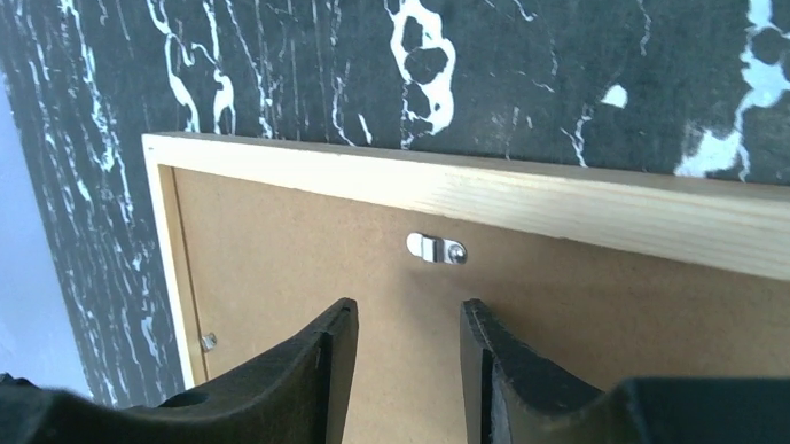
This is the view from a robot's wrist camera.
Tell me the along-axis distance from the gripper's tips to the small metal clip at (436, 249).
0.02 m.
